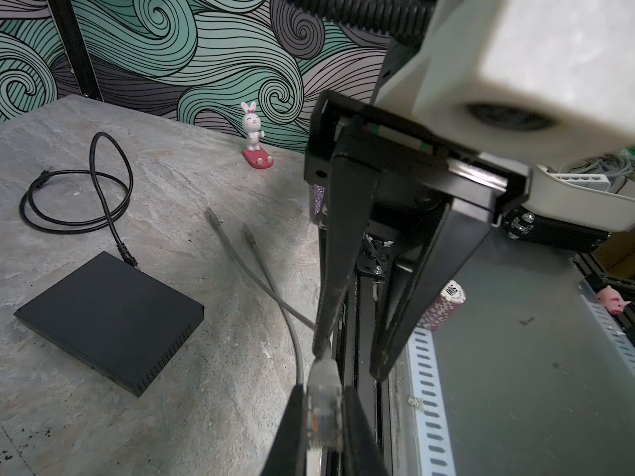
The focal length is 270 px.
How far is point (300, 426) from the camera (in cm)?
7.3
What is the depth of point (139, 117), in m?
0.65
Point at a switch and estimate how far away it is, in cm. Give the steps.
Position in the image: (109, 317)
Edge pixels: (60, 281), (175, 354)
Size in the image = √((175 − 60)² + (354 − 281)²) = 136 px
Physical size ≈ 16.2 cm
Depth = focal length × physical size / size in the image = 270 × 16.2 / 136 = 32.2 cm
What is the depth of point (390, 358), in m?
0.12
